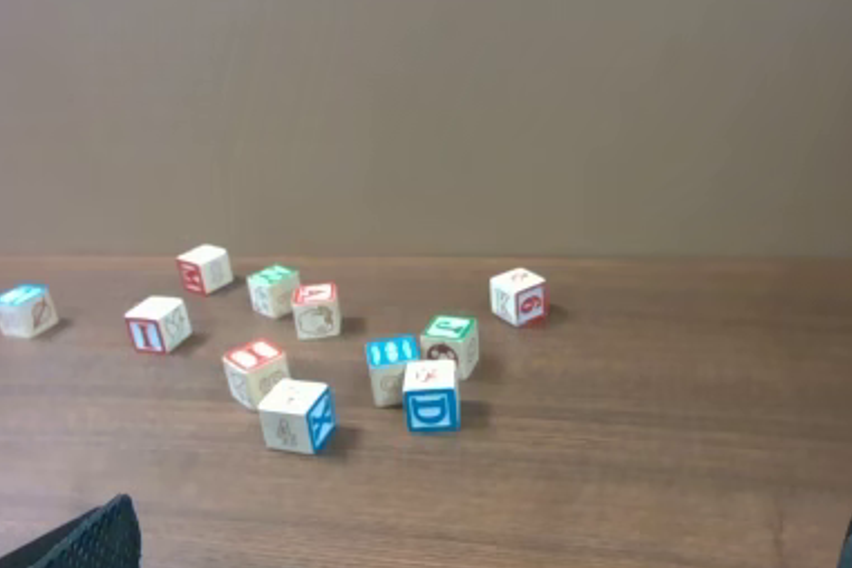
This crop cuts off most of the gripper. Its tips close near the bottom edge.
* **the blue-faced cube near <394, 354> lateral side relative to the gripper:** left
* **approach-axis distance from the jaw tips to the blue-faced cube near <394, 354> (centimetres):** 31
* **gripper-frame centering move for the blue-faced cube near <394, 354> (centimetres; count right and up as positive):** -6, -15
